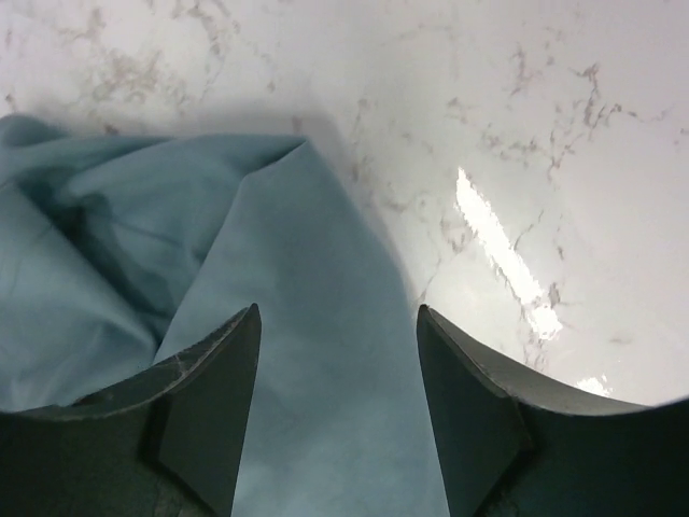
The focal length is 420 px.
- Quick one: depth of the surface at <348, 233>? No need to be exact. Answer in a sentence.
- Seen from the camera, the surface at <348, 233> lies at a depth of 19 centimeters.
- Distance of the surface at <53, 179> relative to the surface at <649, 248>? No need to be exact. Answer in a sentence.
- The estimated distance from the surface at <53, 179> to the surface at <649, 248> is 27 centimeters.
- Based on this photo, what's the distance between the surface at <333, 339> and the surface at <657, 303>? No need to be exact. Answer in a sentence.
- As the crow flies, the surface at <333, 339> to the surface at <657, 303> is 15 centimeters.
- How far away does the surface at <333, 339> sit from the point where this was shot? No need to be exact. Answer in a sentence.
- The estimated depth of the surface at <333, 339> from the camera is 19 centimeters.
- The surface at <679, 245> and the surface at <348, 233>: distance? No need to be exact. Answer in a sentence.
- The actual distance between the surface at <679, 245> and the surface at <348, 233> is close to 15 centimeters.
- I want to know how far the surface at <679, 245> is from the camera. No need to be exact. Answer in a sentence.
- The estimated depth of the surface at <679, 245> from the camera is 19 centimeters.
